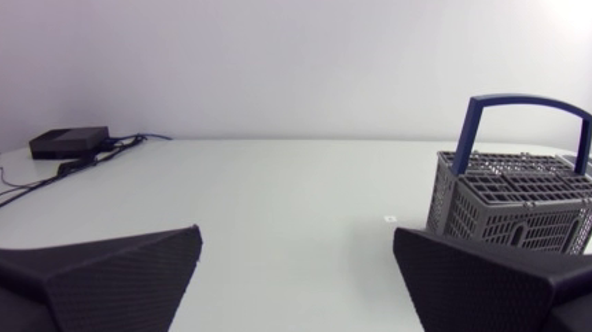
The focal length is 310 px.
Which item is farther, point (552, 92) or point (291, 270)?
point (552, 92)

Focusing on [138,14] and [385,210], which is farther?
[138,14]

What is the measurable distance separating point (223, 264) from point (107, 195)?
0.306 m

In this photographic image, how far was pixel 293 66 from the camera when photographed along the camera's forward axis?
73.7cm

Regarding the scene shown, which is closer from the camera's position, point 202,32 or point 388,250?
point 388,250

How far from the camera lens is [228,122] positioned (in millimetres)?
795

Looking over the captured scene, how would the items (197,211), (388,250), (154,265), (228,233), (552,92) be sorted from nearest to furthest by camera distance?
(154,265)
(388,250)
(228,233)
(197,211)
(552,92)

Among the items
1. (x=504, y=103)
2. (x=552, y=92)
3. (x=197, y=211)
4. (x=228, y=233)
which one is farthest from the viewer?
(x=552, y=92)

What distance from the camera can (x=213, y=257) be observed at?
0.371 m

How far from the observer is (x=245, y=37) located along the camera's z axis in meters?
0.706

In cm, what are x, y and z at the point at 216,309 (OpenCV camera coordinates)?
(-8.3, 15.0, 29.3)

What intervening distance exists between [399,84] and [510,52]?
1.231ft

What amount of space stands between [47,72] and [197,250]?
40.22 inches

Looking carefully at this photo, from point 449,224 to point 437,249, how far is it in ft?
0.949

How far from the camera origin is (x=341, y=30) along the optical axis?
69.9 centimetres

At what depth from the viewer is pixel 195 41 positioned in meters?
0.708

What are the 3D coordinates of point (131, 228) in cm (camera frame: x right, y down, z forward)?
(-24.9, 9.6, 41.9)

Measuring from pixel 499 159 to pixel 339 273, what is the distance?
0.262 m

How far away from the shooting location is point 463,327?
6.2cm

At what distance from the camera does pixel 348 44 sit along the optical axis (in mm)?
713

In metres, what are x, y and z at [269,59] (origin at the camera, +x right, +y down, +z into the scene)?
(-0.064, -0.260, 0.730)

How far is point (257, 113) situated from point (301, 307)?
0.572 metres

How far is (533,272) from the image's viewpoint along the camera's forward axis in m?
0.044
